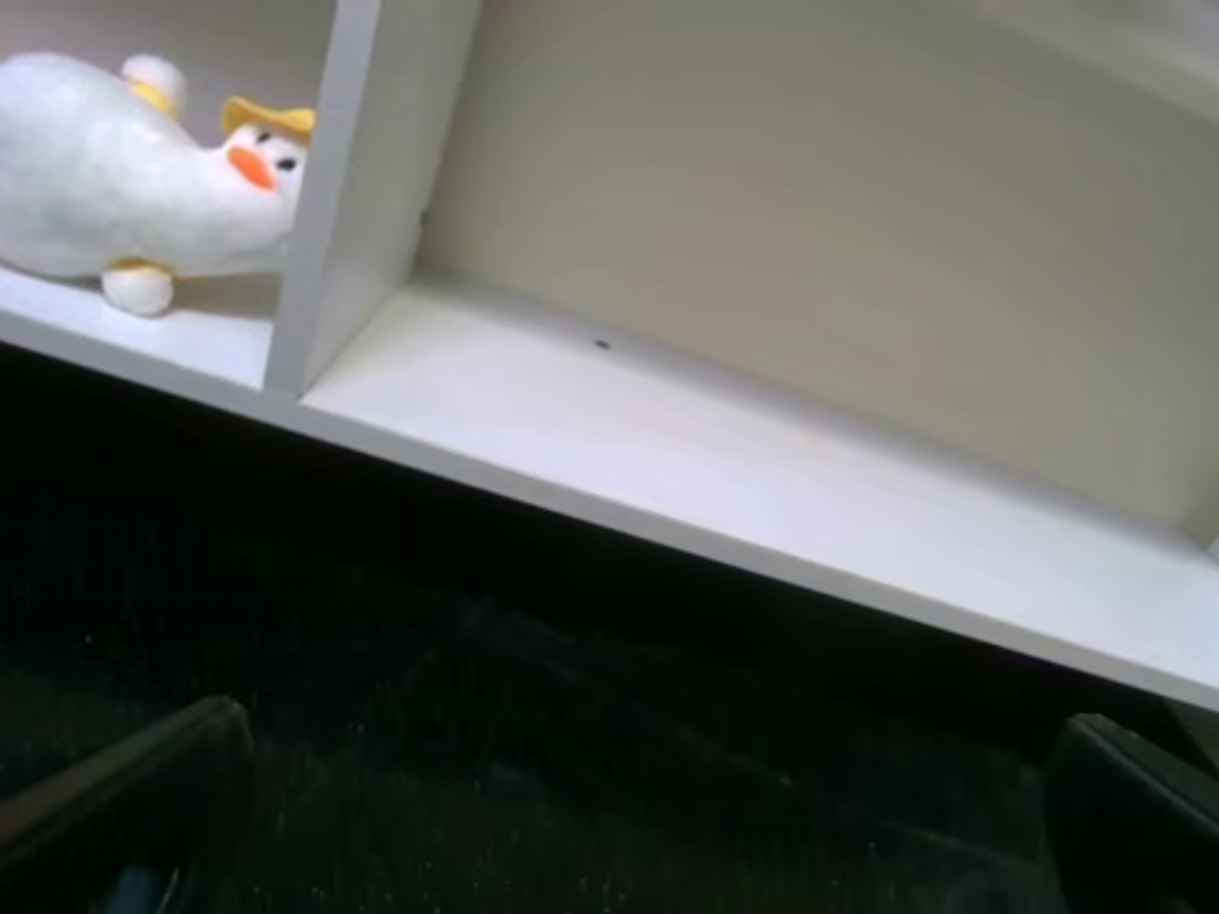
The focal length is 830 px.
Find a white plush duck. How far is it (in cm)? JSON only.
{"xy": [92, 191], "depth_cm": 29.2}
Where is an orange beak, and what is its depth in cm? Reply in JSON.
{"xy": [252, 166], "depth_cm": 30.6}
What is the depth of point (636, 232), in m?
0.471
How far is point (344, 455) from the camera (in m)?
0.435
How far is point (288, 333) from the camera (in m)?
0.290
